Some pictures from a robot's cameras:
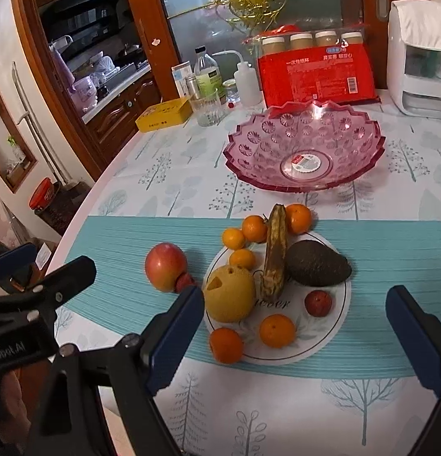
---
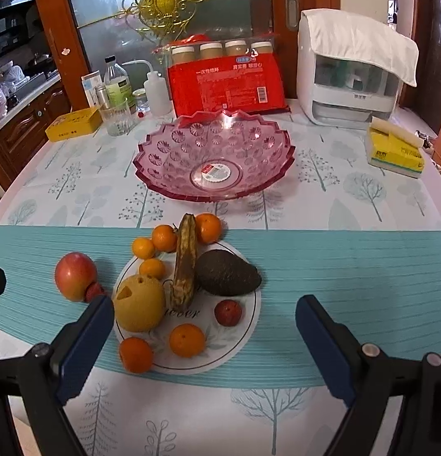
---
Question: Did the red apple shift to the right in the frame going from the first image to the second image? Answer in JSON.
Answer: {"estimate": "no"}

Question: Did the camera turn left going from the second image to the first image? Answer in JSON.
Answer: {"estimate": "yes"}

